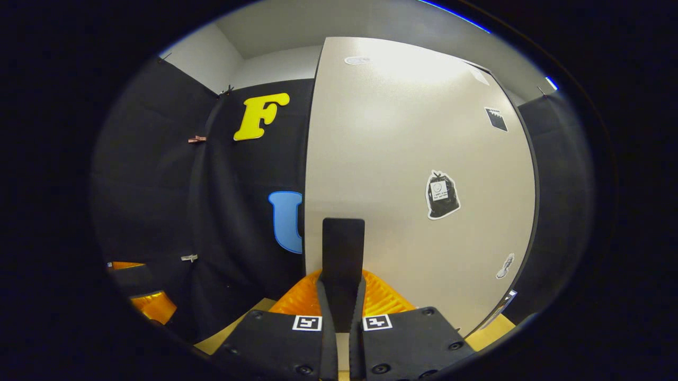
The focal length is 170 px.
- the cabinet door at pixel (418,174) z-depth (inches): 6.6
- the spot at pixel (340,166) camera distance (inches): 6.8
- point-to-point distance the spot at pixel (348,160)–the cabinet door at pixel (418,174) (inches): 3.1
